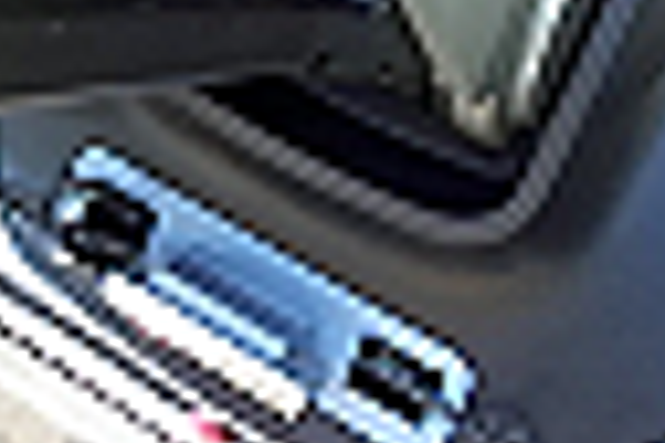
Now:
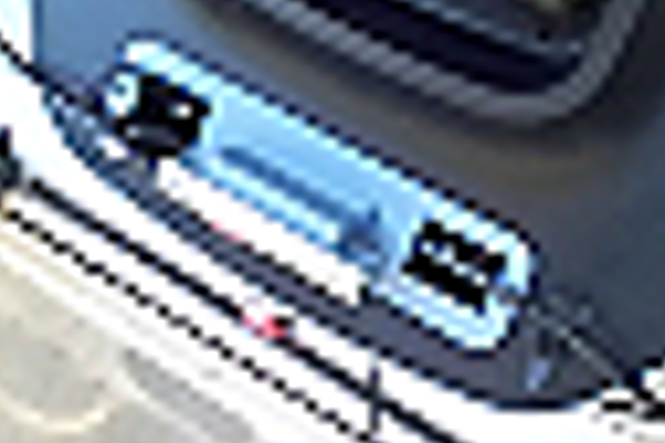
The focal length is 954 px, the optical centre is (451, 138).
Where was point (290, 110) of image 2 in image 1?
[242, 226]
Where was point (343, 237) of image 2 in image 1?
[287, 353]
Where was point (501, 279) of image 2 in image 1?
[438, 395]
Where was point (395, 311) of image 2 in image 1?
[342, 427]
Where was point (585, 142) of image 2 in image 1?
[523, 264]
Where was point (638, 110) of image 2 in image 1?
[572, 235]
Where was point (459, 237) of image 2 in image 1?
[399, 353]
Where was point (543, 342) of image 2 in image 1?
out of view
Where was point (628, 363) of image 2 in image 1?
out of view
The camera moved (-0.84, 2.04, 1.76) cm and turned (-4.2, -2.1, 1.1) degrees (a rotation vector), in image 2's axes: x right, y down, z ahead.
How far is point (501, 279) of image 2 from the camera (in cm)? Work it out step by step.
Match in image 1: (438, 395)
Lens distortion: small
Without the rotation = (438, 395) rotated by (4.2, 2.1, -1.1) degrees = (477, 321)
Shift in y = 321 − 279 = 42 px
Pixels from centre = 321 − 138 = 183 px
Depth = (focal length × move down − pixels from centre × move ahead) ÷ shift = (954 × 2.04 − 183 × 1.76) ÷ 42 = (1946.16 − 322.08) ÷ 42 = 1624.08 ÷ 42 = 38.7 cm
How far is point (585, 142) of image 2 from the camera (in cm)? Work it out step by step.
Match in image 1: (523, 264)
Lens distortion: small
Without the rotation = (523, 264) rotated by (4.2, 2.1, -1.1) degrees = (559, 192)
Shift in y = 192 − 142 = 50 px
Pixels from centre = 192 − 138 = 54 px
Depth = (focal length × move down − pixels from centre × move ahead) ÷ shift = (954 × 2.04 − 54 × 1.76) ÷ 50 = (1946.16 − 95.04) ÷ 50 = 1851.12 ÷ 50 = 37.0 cm
